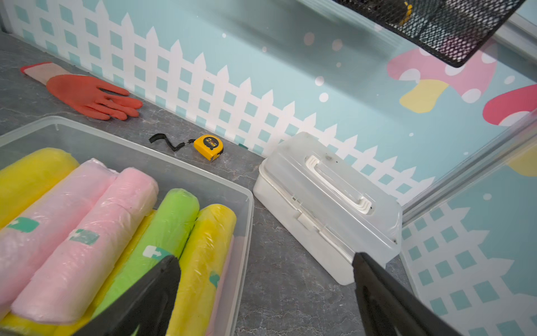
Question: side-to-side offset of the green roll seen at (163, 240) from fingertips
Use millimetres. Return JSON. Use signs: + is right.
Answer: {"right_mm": -109}

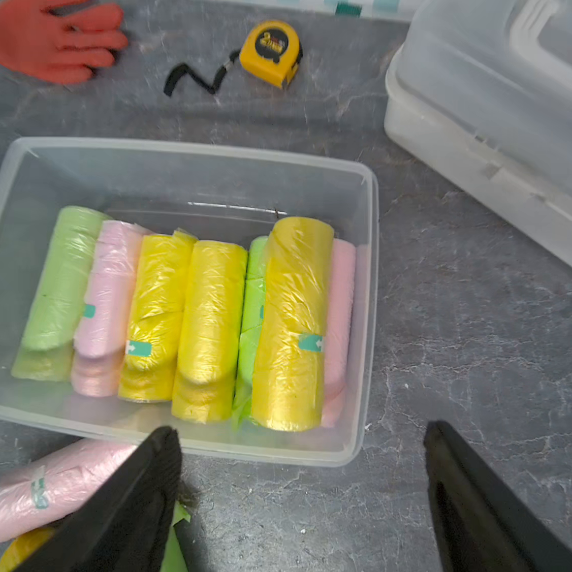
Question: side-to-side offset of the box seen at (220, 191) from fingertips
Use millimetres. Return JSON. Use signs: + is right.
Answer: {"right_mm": -80}

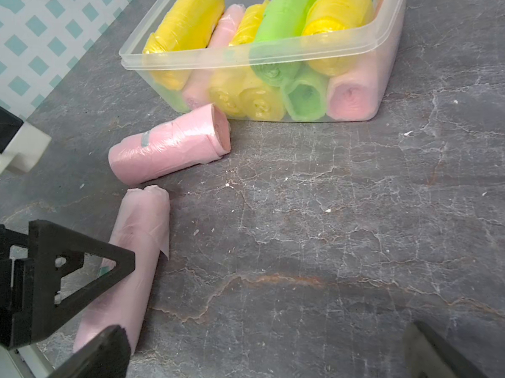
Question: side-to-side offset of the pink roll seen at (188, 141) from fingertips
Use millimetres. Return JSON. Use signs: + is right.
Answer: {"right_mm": -79}

